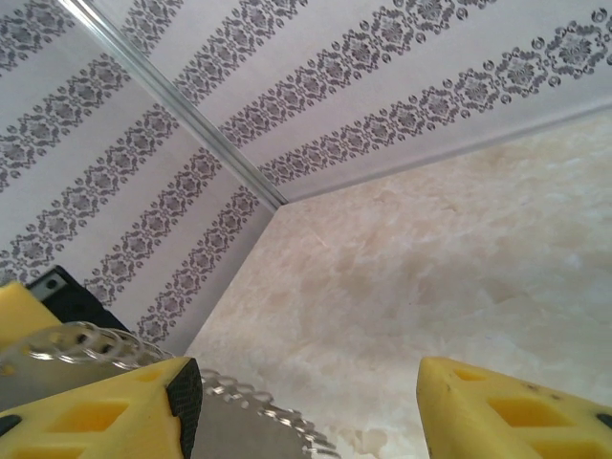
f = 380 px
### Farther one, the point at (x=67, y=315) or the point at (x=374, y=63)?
the point at (x=374, y=63)

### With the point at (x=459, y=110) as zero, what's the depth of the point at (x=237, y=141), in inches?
about 13.0 inches

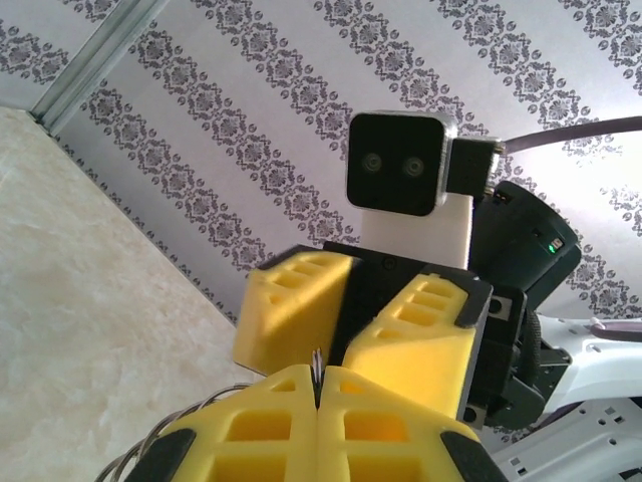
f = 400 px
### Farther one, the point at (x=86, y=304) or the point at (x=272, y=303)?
the point at (x=86, y=304)

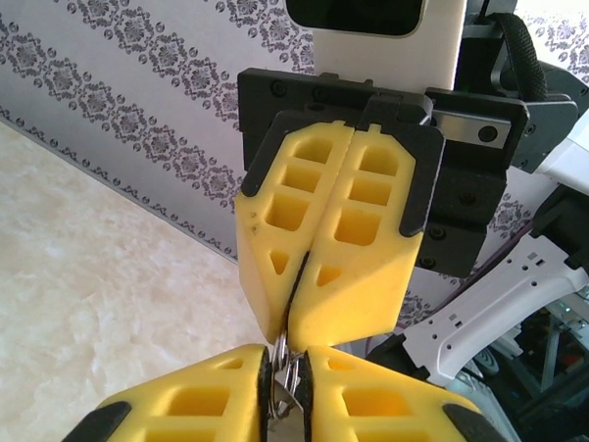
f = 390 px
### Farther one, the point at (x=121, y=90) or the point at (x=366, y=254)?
the point at (x=121, y=90)

